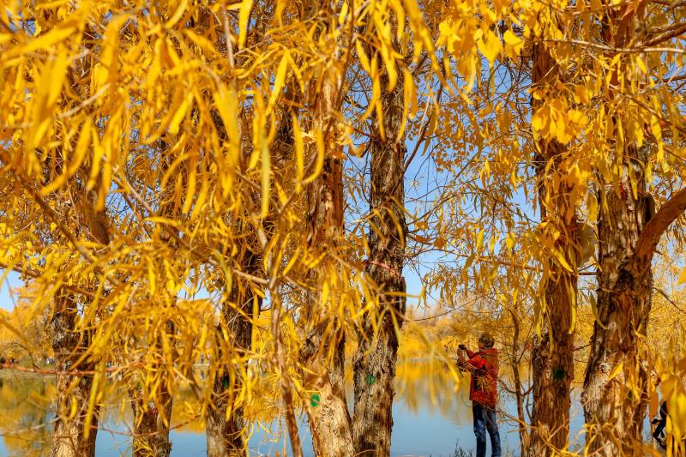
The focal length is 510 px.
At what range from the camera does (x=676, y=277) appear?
4926 mm

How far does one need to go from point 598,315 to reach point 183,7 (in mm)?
1533

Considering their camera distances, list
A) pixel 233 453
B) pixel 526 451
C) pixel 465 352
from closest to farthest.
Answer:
pixel 233 453, pixel 526 451, pixel 465 352

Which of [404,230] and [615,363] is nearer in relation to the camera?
[615,363]

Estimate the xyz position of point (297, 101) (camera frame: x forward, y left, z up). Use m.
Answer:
(1.71, 0.15, 0.42)

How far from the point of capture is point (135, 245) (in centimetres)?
76

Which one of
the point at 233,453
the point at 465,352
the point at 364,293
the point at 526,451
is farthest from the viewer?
the point at 465,352

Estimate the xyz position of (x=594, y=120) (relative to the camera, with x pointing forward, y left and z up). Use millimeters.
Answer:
(1426, -702, 301)

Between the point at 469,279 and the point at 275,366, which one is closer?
the point at 275,366

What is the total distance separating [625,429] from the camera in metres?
1.50

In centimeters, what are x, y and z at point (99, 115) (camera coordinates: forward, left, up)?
(92, 44, 20)

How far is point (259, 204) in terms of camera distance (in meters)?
1.75

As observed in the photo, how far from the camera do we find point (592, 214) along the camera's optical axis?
1350 millimetres

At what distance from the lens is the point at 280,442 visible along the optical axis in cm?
142

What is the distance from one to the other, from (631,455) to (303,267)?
3.49 ft

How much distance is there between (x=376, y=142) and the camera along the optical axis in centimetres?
242

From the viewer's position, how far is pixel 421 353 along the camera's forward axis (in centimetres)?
1470

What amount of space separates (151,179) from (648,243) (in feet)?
4.69

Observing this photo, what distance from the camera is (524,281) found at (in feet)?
6.64

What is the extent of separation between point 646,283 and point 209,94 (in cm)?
141

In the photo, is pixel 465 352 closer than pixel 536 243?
No

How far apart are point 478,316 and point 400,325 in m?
2.67

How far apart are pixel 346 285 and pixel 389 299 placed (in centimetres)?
120
